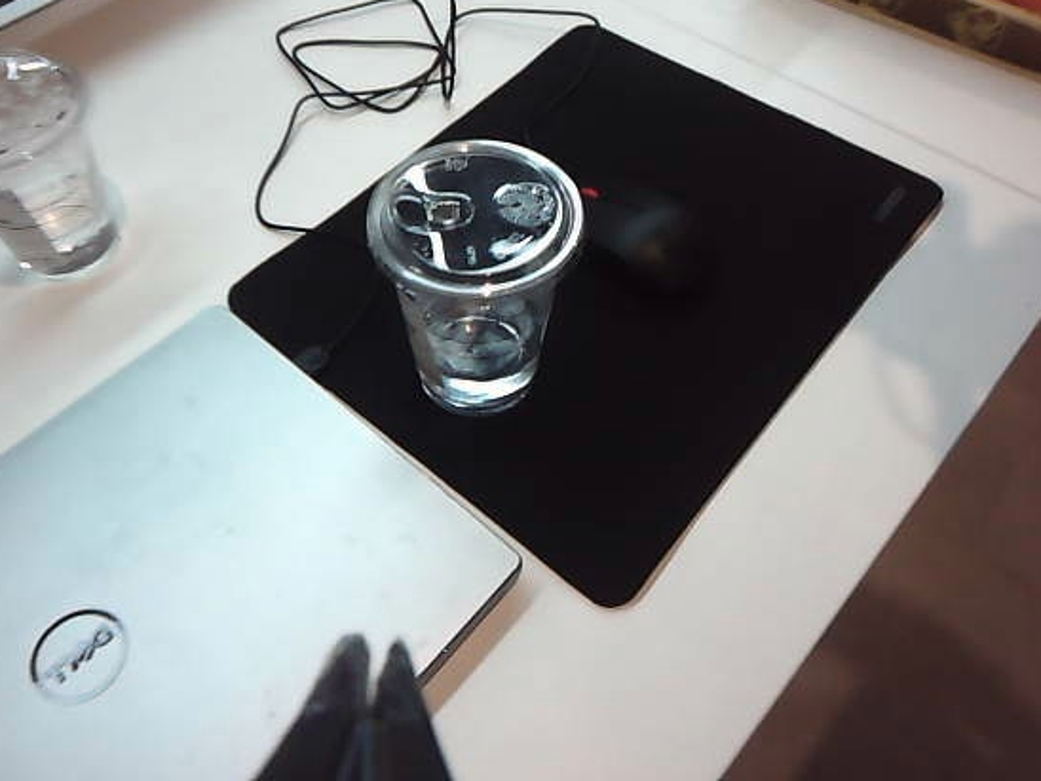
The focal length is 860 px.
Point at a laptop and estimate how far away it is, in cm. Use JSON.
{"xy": [122, 574], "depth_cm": 39.2}
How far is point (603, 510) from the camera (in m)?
0.43
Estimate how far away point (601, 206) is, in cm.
51.6
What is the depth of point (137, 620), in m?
0.38
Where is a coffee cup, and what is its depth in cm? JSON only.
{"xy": [477, 276], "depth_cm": 35.9}
